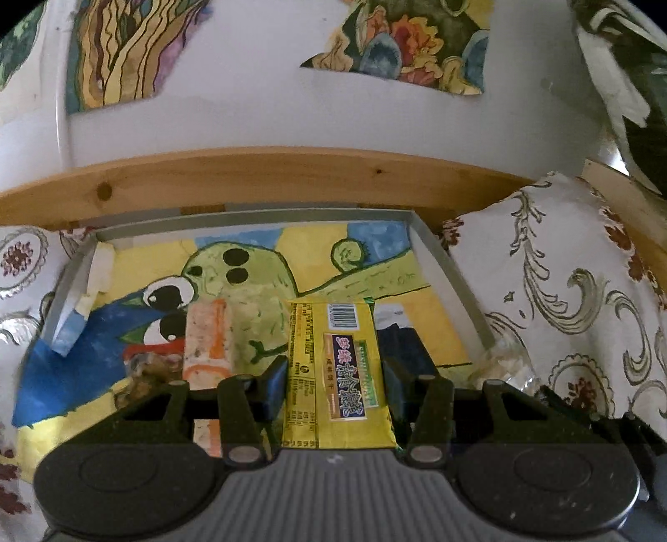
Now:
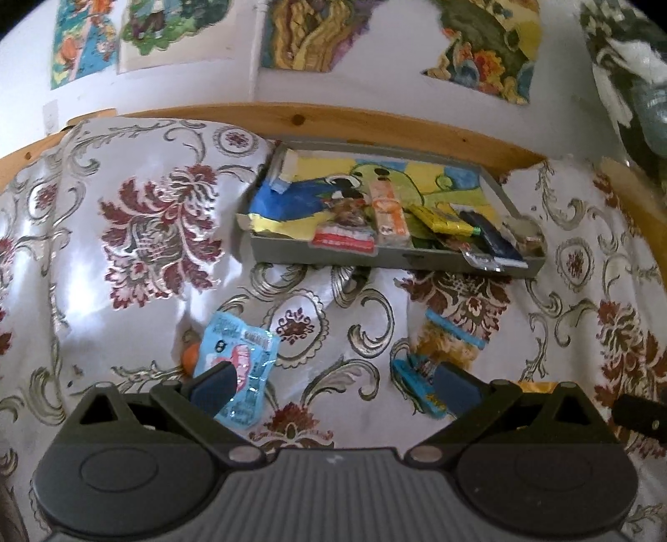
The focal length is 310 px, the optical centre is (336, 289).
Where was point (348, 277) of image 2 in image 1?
hidden
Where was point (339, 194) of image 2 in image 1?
[155, 329]
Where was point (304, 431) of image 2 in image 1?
out of view
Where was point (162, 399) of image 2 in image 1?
on the gripper
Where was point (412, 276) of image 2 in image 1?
hidden
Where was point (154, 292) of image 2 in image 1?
out of view
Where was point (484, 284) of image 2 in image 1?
hidden
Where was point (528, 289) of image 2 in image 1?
hidden
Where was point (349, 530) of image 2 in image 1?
on the gripper
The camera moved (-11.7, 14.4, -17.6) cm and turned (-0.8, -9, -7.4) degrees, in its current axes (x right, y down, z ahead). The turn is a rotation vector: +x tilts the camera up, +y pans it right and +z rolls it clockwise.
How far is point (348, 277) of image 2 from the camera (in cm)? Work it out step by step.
Same point in image 1: hidden, so can't triangulate
Estimated depth ≈ 32.4 cm
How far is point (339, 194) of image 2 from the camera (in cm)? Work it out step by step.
Same point in image 1: (155, 329)
Lens distortion: too large to triangulate
Estimated depth ≈ 41.6 cm
